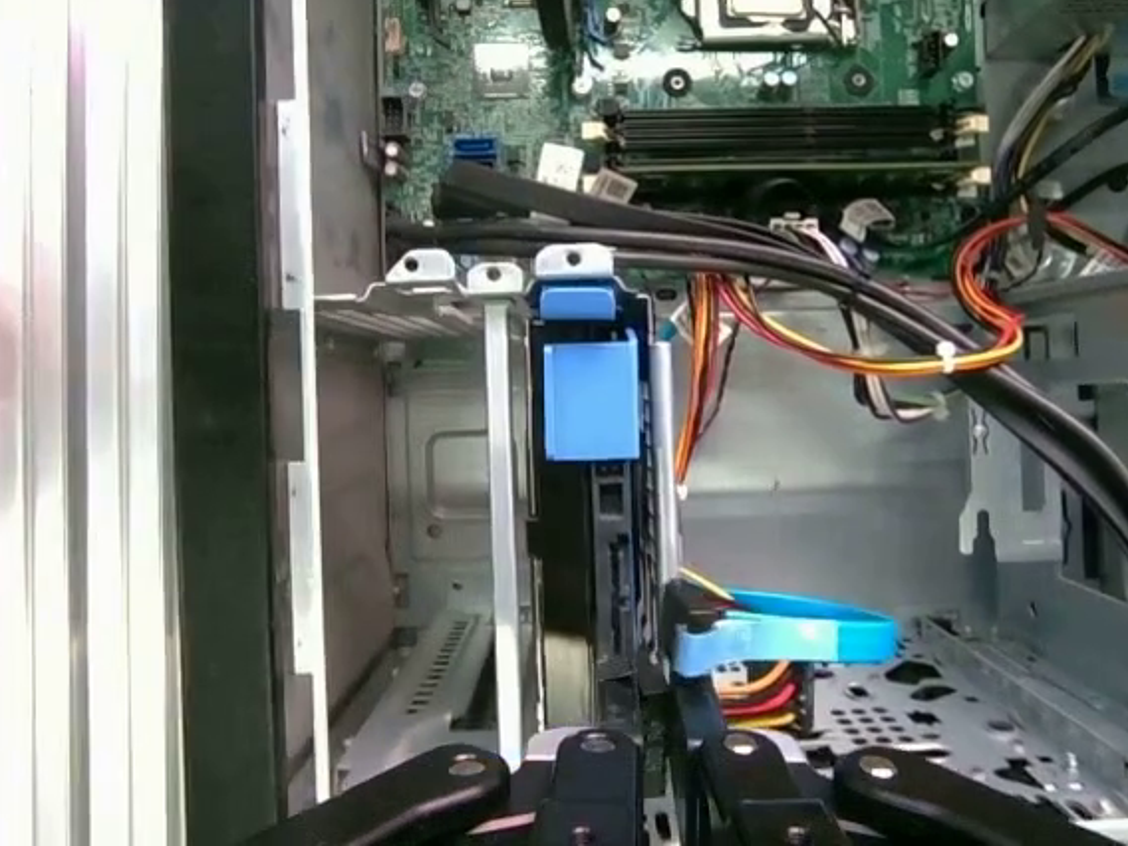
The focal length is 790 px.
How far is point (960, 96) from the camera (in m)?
0.32
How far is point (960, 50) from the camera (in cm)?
32.2
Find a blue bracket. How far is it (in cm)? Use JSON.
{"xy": [777, 626], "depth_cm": 15.4}
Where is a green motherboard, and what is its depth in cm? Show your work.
Pixel: (469, 60)
Endpoints: (382, 56), (978, 56)
Size in pixels = 978 - 382 = 596 px
Real size ≈ 24.4 cm
Distance from the camera = focal length × real size / size in pixels = 790 × 24.4 / 596 = 32.3 cm
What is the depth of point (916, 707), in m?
0.25
